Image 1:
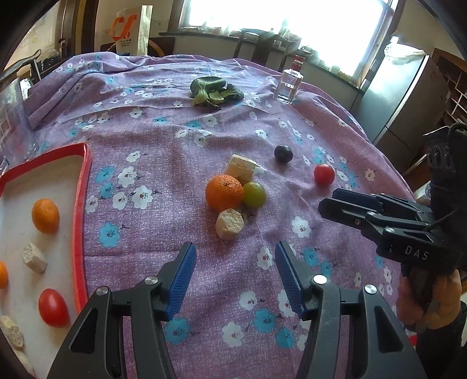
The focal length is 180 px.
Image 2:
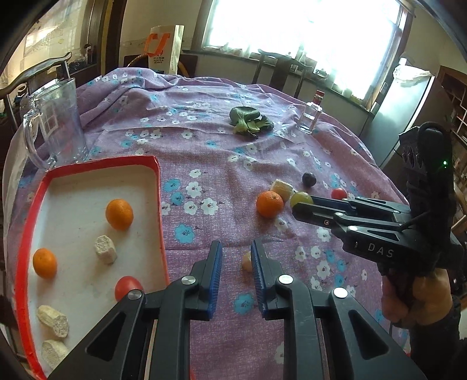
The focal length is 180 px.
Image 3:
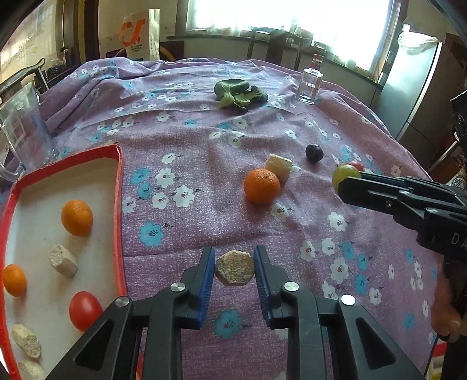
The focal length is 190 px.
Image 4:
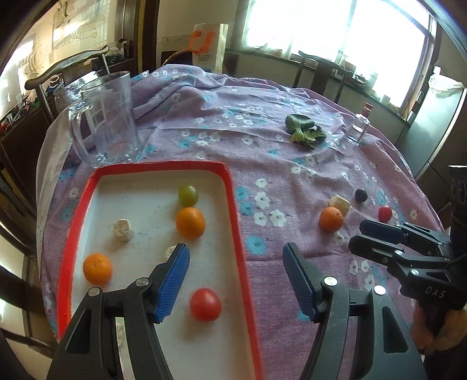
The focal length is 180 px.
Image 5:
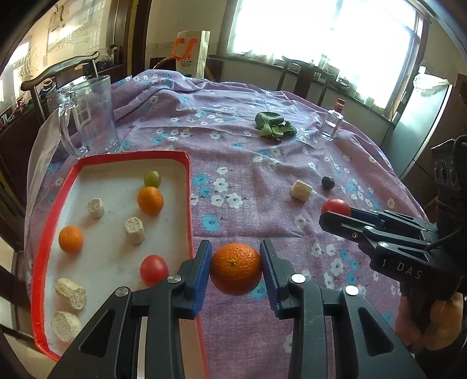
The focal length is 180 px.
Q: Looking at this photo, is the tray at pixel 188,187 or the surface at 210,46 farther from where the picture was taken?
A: The surface at 210,46.
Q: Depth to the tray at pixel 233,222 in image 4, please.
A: 20.2 centimetres.
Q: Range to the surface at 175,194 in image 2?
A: 23.3 centimetres.
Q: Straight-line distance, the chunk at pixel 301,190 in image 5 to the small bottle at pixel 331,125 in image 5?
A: 34.5 centimetres.
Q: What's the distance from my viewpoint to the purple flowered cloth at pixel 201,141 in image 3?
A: 24.8 centimetres.
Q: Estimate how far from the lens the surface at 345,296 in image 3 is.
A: 6.3 centimetres.
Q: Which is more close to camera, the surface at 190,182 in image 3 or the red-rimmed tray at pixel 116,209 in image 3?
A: The red-rimmed tray at pixel 116,209 in image 3.
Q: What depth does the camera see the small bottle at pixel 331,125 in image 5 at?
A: 46.3 centimetres.
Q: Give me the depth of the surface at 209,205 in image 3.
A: 18.5 centimetres.
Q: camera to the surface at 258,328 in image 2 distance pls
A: 14.9 centimetres.
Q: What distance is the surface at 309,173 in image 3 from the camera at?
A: 23.3 centimetres.
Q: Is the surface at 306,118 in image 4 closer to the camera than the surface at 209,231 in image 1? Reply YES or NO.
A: NO.
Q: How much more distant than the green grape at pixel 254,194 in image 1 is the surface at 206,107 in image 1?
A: 11.0 centimetres.
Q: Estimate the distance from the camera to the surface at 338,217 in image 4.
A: 21.9 centimetres.
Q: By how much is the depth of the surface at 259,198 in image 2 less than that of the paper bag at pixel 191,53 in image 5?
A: 33.7 centimetres.
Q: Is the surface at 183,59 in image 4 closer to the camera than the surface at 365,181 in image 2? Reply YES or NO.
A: NO.
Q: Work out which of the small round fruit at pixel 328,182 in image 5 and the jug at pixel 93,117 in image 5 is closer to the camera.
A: The jug.
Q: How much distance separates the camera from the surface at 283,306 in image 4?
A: 16.7 centimetres.
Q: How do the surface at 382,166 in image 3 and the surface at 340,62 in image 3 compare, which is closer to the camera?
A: The surface at 382,166 in image 3.
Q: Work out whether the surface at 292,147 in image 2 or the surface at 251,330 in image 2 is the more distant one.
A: The surface at 292,147 in image 2.
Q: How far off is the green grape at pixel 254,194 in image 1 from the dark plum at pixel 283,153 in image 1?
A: 9.5 centimetres.
